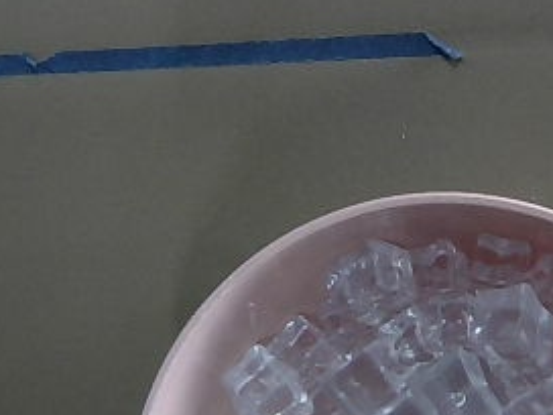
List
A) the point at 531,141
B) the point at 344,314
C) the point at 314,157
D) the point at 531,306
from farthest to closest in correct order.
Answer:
the point at 314,157
the point at 531,141
the point at 344,314
the point at 531,306

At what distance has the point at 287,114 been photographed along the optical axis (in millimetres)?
404

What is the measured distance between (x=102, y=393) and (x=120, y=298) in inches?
1.68

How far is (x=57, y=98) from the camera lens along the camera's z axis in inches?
17.25

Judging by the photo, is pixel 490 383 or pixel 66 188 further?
pixel 66 188

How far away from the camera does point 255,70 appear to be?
0.409 meters

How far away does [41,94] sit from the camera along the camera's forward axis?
0.441m

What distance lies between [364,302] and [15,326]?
186 millimetres

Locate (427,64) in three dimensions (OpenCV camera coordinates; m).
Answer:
(0.063, -0.060, 0.385)

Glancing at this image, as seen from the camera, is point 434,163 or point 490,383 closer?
point 490,383

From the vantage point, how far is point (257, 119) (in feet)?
1.340

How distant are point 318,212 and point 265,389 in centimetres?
8.8

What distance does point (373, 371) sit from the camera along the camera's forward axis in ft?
1.084

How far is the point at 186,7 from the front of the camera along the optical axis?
419 mm

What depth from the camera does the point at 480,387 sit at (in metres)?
0.315

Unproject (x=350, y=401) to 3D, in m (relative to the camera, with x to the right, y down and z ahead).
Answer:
(0.026, 0.068, 0.332)

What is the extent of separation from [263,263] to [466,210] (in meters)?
0.066

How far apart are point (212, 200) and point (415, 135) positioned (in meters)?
0.094

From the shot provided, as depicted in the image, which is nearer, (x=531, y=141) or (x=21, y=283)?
(x=531, y=141)

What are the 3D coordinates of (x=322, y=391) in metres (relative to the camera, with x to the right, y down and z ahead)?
(0.016, 0.065, 0.337)

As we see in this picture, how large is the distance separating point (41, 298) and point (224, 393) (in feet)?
0.434

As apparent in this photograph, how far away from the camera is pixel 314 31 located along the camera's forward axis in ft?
1.316

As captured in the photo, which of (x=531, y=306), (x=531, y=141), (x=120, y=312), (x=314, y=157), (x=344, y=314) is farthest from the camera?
(x=120, y=312)
